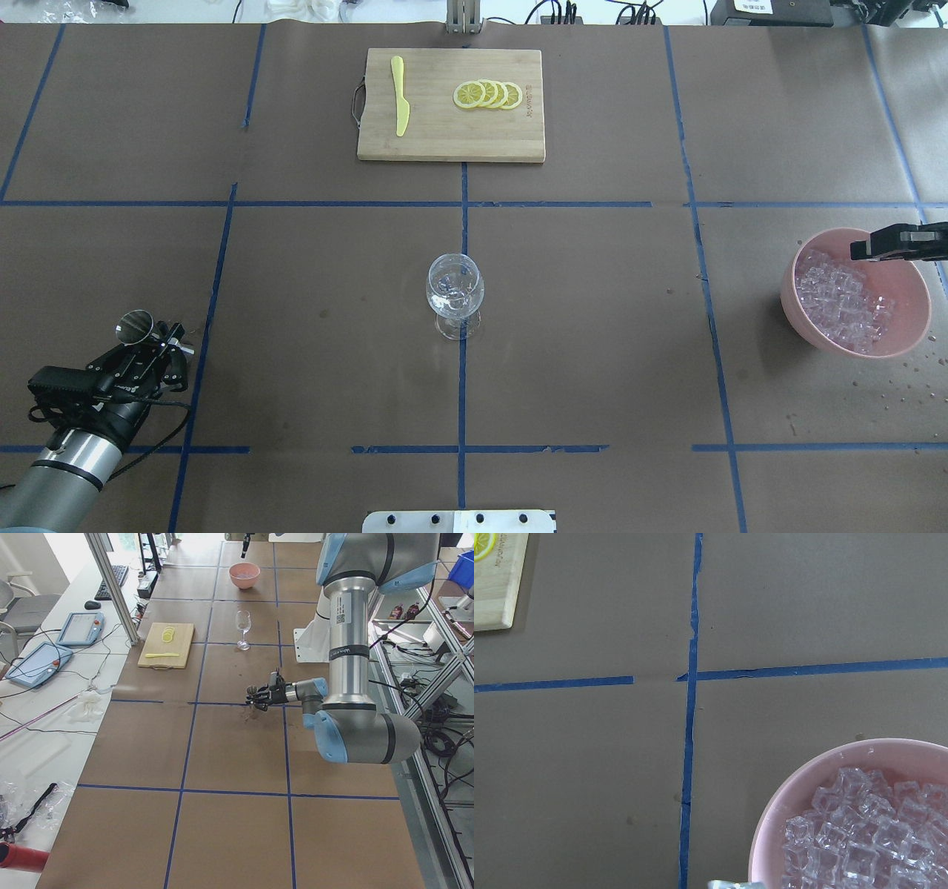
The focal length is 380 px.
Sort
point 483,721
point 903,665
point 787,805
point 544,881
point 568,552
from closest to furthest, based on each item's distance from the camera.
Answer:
point 787,805 < point 903,665 < point 544,881 < point 483,721 < point 568,552

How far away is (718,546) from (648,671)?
0.175 m

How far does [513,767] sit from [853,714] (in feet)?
1.304

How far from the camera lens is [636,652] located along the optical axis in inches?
17.90

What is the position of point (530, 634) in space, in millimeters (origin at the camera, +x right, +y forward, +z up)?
(-241, 499, 102)

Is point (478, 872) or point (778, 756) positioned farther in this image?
point (478, 872)

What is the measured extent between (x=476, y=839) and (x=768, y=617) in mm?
433

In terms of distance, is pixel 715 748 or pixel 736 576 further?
pixel 736 576

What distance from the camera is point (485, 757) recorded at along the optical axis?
47.2 centimetres

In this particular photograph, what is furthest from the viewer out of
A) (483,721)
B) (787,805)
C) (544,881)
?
(483,721)

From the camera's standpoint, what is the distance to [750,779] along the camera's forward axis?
388mm

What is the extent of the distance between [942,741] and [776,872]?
197 millimetres

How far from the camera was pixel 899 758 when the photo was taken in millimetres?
297

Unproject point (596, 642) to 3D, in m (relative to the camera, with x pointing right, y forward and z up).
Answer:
(-0.144, 0.472, 0.086)

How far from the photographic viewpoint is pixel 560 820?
1.405 feet

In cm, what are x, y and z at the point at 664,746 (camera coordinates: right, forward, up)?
(-5.1, 41.9, -3.9)

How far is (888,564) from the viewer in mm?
406

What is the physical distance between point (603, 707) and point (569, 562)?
217 millimetres

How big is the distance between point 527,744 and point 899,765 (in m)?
0.408

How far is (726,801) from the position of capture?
38.9cm

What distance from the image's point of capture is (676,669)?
43.7 cm

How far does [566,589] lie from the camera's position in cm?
50.2

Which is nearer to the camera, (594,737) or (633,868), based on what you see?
(633,868)
